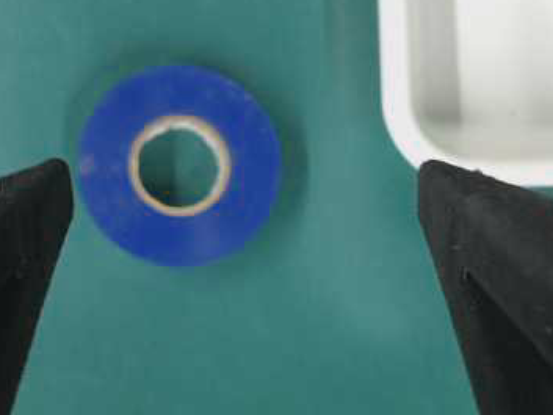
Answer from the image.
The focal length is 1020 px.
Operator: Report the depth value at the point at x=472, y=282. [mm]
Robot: roughly 134 mm
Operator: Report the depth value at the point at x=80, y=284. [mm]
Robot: roughly 378 mm
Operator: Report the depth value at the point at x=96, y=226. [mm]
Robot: roughly 379 mm
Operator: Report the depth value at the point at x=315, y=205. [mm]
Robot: roughly 392 mm
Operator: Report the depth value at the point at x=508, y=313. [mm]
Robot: roughly 119 mm
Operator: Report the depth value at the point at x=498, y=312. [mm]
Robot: roughly 131 mm
